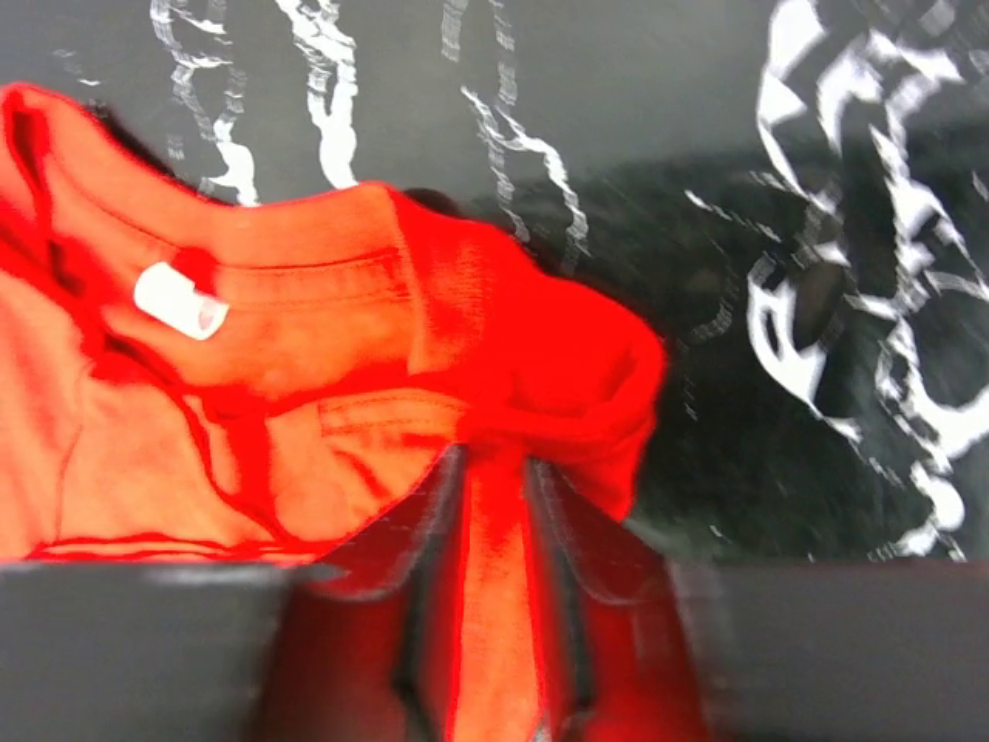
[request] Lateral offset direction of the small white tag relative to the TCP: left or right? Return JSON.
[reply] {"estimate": "left"}
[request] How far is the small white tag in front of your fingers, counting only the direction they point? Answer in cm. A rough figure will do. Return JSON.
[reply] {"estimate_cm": 4}
